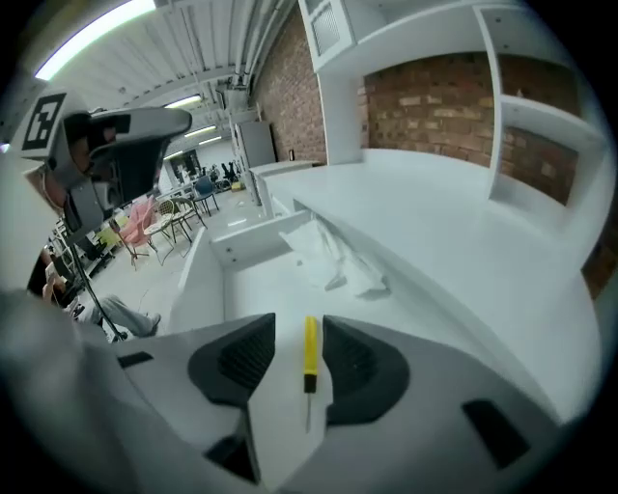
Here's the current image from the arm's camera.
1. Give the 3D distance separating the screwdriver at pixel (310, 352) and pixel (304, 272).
5.9 inches.
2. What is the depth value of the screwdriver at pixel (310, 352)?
6.6 inches.
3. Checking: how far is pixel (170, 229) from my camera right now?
83.0 inches.
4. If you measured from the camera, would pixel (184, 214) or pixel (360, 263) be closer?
Pixel (360, 263).
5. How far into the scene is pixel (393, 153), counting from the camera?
22.8 inches.
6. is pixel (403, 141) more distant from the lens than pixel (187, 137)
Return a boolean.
False
